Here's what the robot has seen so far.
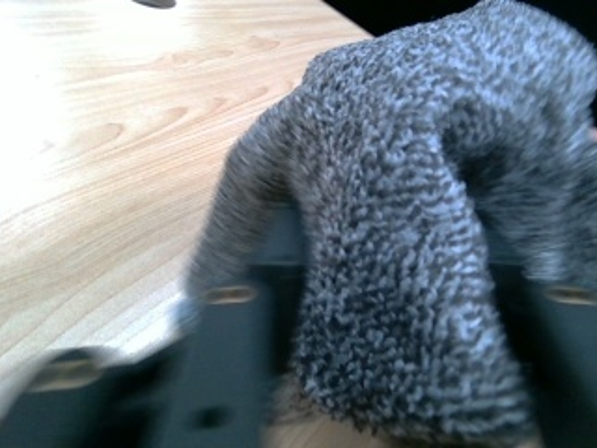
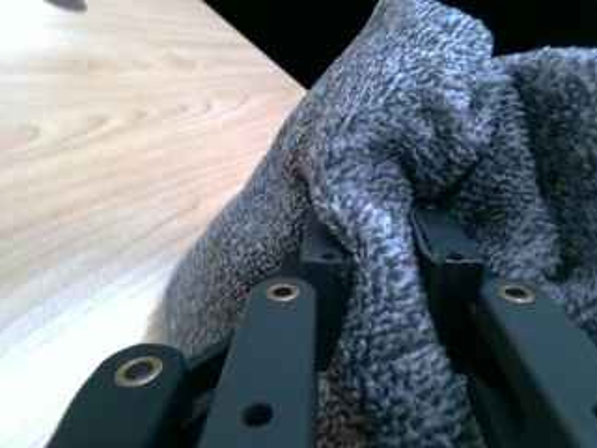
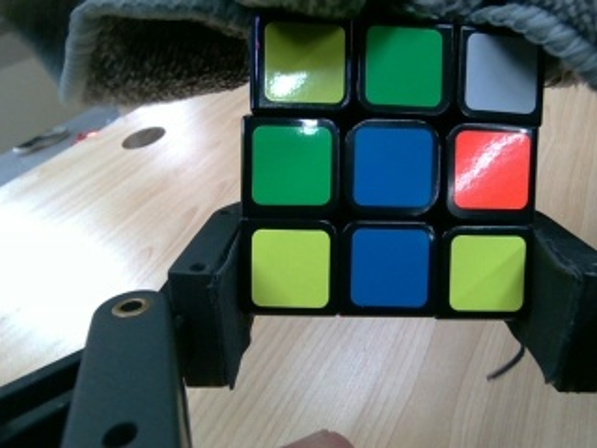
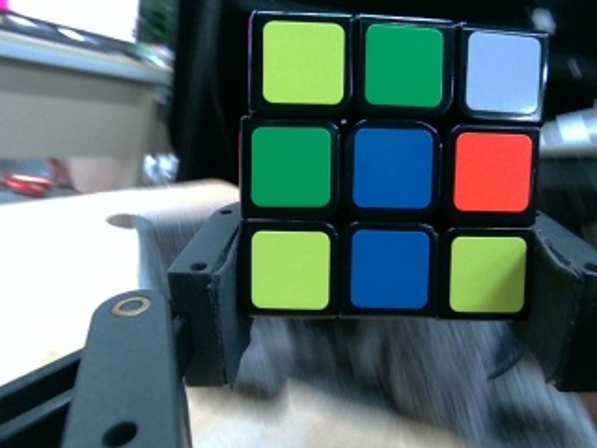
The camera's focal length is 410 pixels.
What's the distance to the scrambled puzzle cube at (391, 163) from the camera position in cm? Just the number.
8.1

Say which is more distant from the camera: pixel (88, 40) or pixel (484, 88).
pixel (88, 40)

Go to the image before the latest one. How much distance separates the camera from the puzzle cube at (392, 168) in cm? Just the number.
8.1

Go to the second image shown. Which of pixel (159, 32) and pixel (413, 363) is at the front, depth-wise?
pixel (413, 363)

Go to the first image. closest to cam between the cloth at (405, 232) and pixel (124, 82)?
cloth at (405, 232)

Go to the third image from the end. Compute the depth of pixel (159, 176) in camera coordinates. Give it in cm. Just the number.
28.8

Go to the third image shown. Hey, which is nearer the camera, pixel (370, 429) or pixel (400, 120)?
pixel (400, 120)

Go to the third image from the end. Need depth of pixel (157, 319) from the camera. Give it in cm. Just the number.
21.2

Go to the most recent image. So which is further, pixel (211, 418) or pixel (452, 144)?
pixel (211, 418)

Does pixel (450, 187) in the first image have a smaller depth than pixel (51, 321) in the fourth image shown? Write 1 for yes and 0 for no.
1

